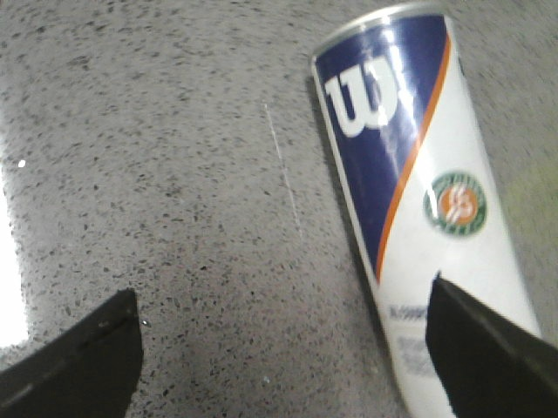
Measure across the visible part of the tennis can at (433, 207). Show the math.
Actual span ≈ 6.7 cm
Opposite edges: (354, 230), (495, 190)
Span in pixels = sqrt((495 - 354)^2 + (230 - 190)^2) = 147 px
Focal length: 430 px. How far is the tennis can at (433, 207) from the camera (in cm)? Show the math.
Depth = focal length * actual span / span in pixels = 430 * 6.7 / 147 = 19.6 cm
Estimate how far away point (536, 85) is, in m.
0.329
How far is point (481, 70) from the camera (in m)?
0.308
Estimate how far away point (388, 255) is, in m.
0.195
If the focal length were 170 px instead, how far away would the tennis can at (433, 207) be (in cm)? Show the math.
Depth = focal length * actual span / span in pixels = 170 * 6.7 / 147 = 7.7 cm
